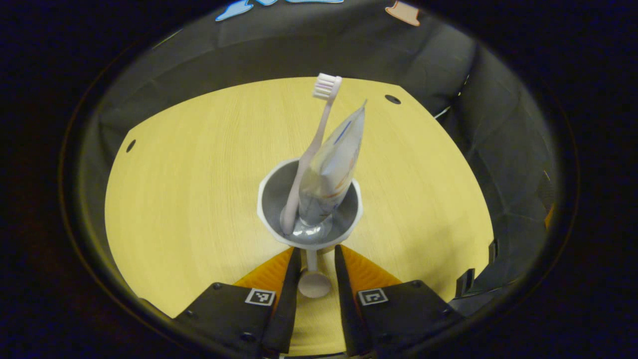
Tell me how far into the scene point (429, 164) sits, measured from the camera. Looks like 310 millimetres.
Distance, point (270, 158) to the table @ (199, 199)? Around 152 millimetres, point to point.
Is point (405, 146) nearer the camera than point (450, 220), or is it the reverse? Point (450, 220) is nearer the lens.
